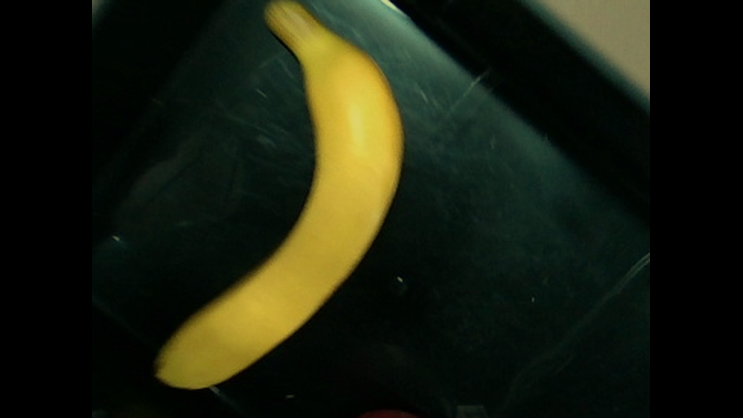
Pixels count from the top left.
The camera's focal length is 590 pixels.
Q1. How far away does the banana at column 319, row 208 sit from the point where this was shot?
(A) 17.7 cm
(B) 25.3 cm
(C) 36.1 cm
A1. (B) 25.3 cm

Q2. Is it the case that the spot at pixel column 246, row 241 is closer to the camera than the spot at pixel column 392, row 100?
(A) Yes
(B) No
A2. (B) No

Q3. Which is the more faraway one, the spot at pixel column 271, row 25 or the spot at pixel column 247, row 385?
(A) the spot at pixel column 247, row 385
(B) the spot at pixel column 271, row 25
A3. (A) the spot at pixel column 247, row 385

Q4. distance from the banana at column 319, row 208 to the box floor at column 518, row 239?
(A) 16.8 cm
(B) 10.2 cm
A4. (B) 10.2 cm

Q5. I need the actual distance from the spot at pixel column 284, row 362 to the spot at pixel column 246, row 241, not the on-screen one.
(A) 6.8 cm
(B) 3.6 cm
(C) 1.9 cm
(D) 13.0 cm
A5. (A) 6.8 cm

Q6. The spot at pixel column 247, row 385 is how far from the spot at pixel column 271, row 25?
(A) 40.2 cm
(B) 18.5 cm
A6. (B) 18.5 cm

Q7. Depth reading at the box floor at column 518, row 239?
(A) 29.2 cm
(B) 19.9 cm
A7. (A) 29.2 cm

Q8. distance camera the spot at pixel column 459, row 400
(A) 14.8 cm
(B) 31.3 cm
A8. (B) 31.3 cm

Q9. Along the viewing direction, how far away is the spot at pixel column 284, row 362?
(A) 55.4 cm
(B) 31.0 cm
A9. (B) 31.0 cm

